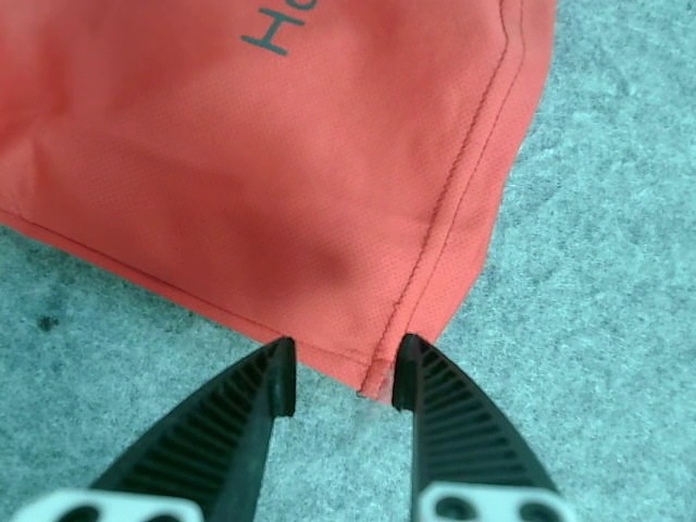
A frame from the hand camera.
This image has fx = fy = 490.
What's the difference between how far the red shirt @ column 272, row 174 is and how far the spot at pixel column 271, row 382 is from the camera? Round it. 0.06 metres.
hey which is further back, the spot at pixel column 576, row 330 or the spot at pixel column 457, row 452 The spot at pixel column 576, row 330.
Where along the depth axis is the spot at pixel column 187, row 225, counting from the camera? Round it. 0.17 metres.
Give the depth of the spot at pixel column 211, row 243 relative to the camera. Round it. 0.17 metres.
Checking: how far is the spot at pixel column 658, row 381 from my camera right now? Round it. 0.18 metres.
